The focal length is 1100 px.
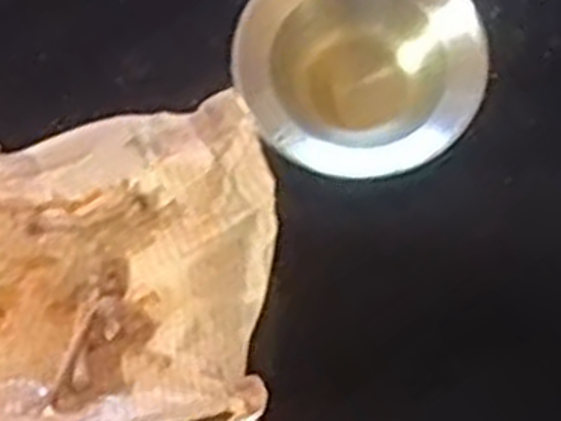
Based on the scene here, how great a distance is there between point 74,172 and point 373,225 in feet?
1.72

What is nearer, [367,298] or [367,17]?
[367,17]

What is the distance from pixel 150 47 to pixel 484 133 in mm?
374

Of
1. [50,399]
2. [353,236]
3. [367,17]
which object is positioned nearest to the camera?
[50,399]

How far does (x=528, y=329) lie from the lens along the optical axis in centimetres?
99.6

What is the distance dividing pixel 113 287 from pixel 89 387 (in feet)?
0.16

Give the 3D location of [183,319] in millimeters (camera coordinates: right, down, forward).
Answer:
(-47, 53, 532)

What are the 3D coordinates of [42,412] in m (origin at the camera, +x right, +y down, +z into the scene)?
(-0.111, 0.095, 0.511)

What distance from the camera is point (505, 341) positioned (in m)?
1.01

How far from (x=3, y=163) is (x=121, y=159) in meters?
0.06

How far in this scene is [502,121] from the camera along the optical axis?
3.135ft

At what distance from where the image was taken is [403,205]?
102.5 centimetres

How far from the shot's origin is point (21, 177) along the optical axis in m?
0.56

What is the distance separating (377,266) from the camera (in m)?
1.06

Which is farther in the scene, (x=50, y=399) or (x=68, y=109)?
(x=68, y=109)

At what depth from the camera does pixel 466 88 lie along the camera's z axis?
0.60 meters

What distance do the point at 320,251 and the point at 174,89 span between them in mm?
406

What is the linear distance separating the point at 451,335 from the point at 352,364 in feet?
0.36

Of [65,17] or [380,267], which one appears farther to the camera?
[380,267]

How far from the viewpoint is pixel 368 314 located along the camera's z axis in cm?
108.0

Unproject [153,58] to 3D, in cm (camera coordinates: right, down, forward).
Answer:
(-8.0, -9.6, 69.8)

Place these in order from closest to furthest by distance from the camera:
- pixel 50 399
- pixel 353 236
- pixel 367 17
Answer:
pixel 50 399, pixel 367 17, pixel 353 236

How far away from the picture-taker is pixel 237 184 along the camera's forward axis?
543mm
